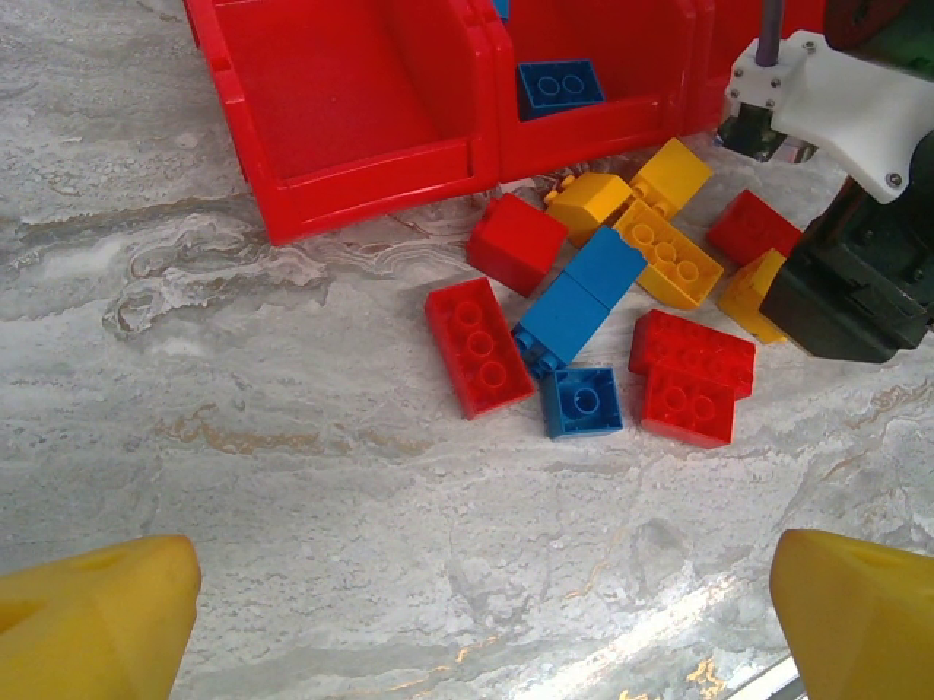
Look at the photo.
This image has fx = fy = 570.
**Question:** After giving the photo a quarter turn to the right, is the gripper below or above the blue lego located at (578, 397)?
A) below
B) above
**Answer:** B

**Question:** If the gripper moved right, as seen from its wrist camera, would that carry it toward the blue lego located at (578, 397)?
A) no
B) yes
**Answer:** B

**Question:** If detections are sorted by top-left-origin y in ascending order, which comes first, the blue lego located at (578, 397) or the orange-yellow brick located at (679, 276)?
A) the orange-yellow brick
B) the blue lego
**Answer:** A

